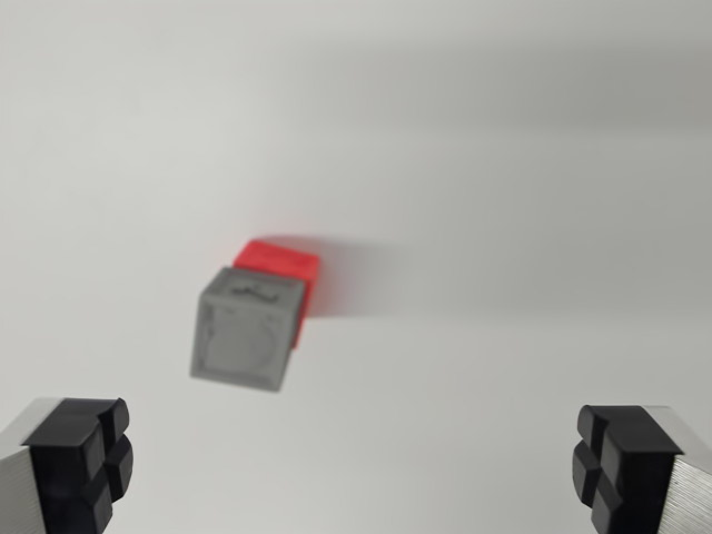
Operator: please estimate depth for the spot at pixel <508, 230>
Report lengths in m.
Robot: Roughly 0.415 metres
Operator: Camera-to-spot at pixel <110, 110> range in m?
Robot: Roughly 0.395 metres
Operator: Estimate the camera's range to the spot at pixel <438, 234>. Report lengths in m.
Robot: Roughly 0.417 metres
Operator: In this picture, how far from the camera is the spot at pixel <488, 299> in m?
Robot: Roughly 0.432 metres
